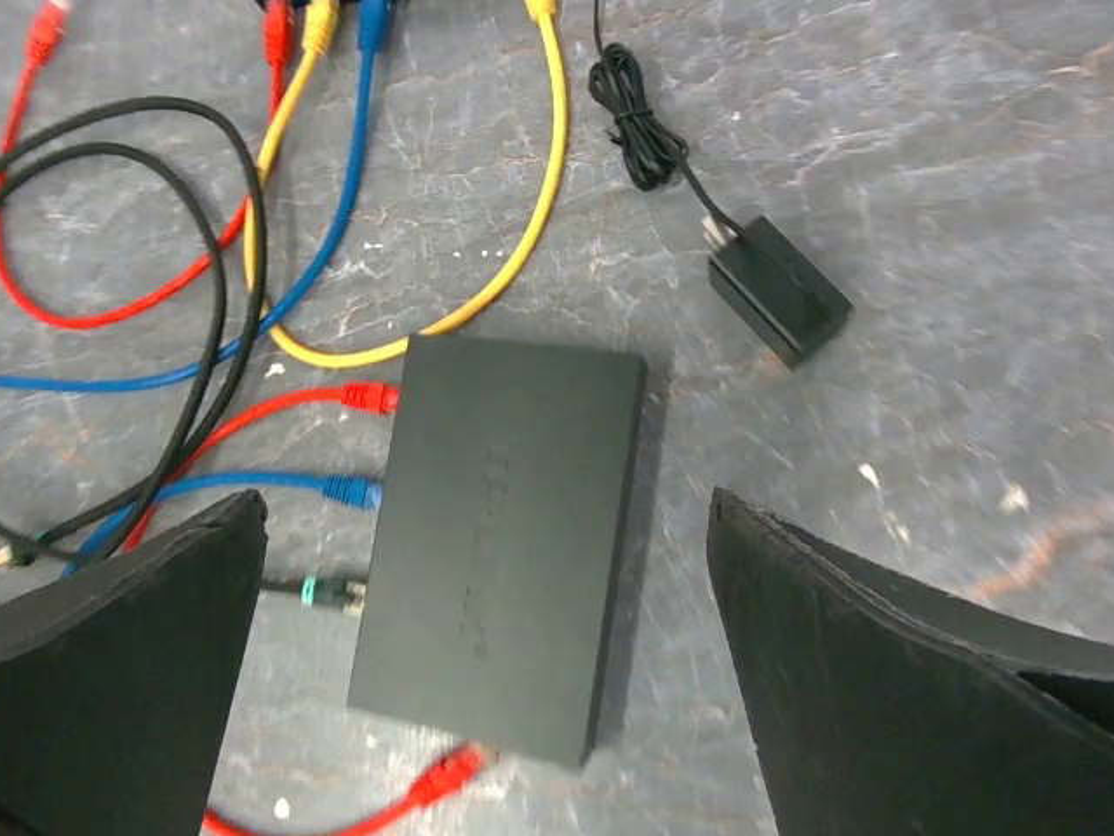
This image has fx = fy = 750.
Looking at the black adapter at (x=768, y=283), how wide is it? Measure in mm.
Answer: 30 millimetres
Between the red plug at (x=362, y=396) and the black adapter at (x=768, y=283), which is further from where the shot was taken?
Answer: The red plug
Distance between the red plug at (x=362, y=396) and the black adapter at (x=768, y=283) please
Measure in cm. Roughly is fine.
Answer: 17 centimetres
